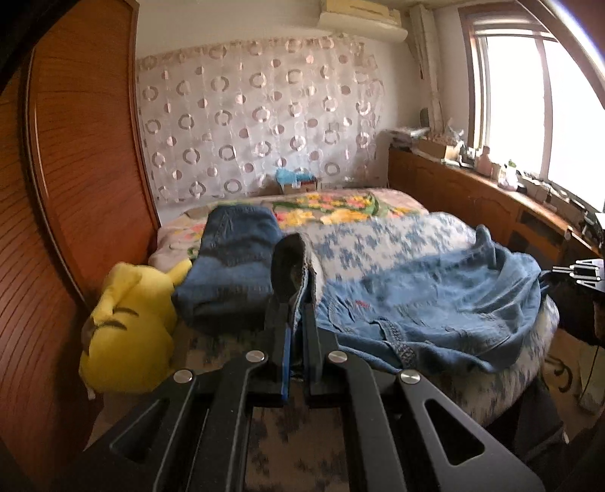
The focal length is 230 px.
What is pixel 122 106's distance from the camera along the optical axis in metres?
0.650

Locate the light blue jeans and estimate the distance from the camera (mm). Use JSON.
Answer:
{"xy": [435, 303], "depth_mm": 284}

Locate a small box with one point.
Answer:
(301,186)

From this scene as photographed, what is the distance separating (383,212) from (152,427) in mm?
1317

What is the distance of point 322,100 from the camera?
1.706m

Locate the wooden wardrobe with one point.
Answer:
(76,170)

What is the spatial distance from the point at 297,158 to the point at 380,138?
0.847 metres

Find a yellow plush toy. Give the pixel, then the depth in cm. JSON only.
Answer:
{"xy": [129, 326], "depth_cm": 36.0}

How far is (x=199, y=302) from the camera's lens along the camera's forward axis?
0.869ft

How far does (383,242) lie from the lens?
18.24 inches

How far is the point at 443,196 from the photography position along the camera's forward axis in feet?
4.958

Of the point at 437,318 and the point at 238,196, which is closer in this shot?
the point at 437,318

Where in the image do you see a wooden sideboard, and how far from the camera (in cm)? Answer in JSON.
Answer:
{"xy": [473, 197], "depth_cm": 122.6}

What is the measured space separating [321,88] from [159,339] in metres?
2.095

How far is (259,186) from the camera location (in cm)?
202.9

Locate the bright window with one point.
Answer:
(537, 106)

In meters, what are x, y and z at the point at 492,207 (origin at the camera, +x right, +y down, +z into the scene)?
(1.250, -0.298, 1.075)

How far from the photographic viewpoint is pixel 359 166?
207.8 cm

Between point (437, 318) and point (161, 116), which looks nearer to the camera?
point (437, 318)

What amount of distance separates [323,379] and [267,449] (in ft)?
0.580

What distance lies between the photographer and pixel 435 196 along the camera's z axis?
5.276ft

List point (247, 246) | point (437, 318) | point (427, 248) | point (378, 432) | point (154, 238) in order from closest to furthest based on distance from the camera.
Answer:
point (378, 432) < point (437, 318) < point (247, 246) < point (427, 248) < point (154, 238)

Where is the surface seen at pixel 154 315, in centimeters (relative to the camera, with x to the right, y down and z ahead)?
(-31.4, 13.5, 43.2)
